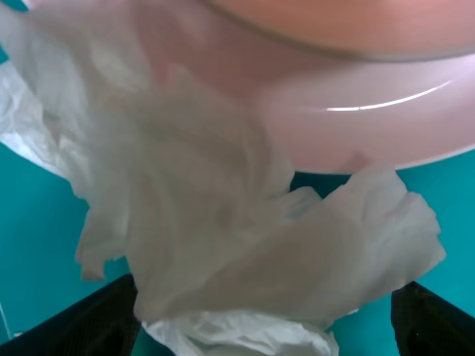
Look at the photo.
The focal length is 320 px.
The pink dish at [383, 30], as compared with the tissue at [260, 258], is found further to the right in the image.
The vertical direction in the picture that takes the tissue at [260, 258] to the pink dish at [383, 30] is up.
